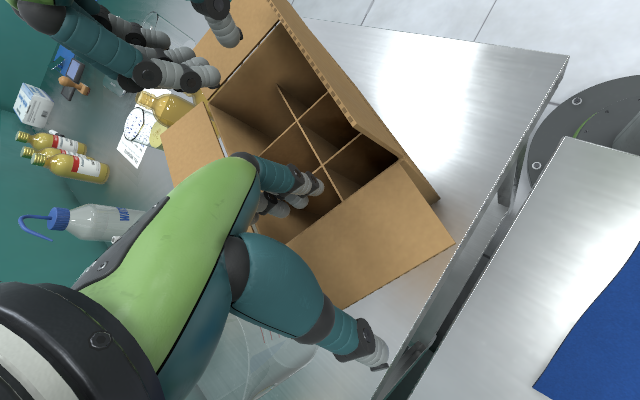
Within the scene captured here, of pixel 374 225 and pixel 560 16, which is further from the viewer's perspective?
pixel 560 16

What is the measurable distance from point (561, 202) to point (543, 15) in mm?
1240

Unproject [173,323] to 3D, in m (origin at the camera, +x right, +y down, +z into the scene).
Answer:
(-0.035, 0.029, 0.070)

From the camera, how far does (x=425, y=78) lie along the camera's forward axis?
1.272ft

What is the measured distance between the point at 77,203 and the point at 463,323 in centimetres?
105.0

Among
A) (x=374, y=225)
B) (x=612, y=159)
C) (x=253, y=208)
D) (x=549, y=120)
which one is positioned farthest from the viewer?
(x=549, y=120)

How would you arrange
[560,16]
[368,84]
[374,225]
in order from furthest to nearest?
1. [560,16]
2. [368,84]
3. [374,225]

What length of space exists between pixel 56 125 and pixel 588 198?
5.041 ft

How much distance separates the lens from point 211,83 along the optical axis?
0.649 feet

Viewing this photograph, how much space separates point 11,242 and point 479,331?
0.862 m

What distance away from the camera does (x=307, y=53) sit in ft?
0.597

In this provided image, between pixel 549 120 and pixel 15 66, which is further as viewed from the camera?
pixel 15 66

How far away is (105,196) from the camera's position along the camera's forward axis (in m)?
0.802

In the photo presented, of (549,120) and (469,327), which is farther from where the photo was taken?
(549,120)

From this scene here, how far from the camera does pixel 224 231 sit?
9.7cm

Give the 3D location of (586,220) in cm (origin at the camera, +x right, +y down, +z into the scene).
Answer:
(27.4, 2.1, 30.2)

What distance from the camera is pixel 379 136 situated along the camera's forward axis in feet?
0.606

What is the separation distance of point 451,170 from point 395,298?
168mm

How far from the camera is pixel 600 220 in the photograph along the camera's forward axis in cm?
29.7

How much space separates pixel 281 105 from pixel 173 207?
340mm

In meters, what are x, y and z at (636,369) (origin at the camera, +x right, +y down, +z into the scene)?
(0.284, 0.152, 0.264)

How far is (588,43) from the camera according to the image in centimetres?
104.3

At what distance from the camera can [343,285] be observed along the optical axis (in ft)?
0.689
